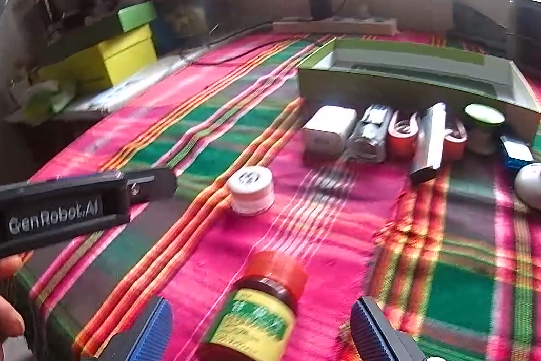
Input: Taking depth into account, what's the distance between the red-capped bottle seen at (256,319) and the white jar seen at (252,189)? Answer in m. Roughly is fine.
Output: About 0.09 metres.
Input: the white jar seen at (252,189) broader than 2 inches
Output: no
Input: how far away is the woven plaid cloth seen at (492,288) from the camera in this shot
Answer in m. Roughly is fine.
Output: 0.13 metres from the camera.
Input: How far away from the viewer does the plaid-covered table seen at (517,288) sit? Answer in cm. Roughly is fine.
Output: I'd estimate 12 centimetres.
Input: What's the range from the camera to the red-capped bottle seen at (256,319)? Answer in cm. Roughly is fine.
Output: 11 centimetres from the camera.
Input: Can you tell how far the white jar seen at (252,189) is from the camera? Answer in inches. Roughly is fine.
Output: It's about 7 inches away.
